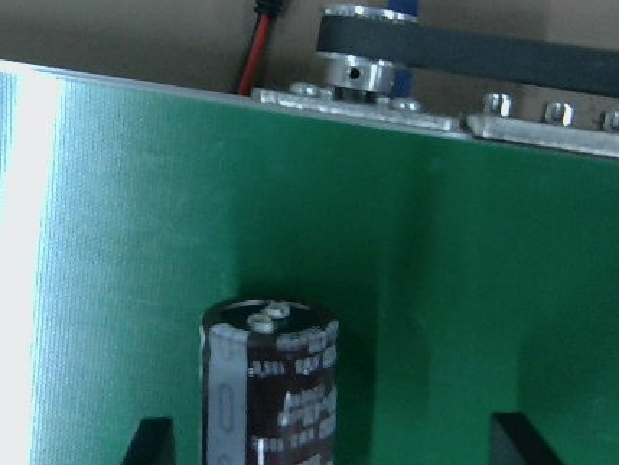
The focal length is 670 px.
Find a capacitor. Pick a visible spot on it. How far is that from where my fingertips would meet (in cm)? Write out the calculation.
Where the fingertips would meet: pixel (329, 441), depth ≈ 16.0 cm
Capacitor: pixel (270, 419), depth ≈ 13.9 cm
Ahead = object depth - fingertip depth = 13.9 - 16.0 = -2.1 cm
Right of the fingertips ≈ -1.4 cm
Down from the fingertips ≈ -1.2 cm
Total distance = √(ahead² + right² + down²) = √((-2.1)² + (-1.4)² + (-1.2)²) = 2.8 cm
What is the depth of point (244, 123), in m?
0.159
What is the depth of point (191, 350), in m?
0.169
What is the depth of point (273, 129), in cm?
15.9
